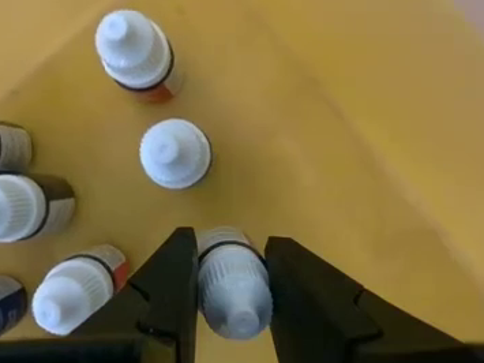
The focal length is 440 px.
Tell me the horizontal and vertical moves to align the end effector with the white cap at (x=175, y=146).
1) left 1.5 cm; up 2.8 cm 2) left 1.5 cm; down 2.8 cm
1
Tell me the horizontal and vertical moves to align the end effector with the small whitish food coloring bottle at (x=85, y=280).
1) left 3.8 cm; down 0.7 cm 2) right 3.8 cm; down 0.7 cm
1
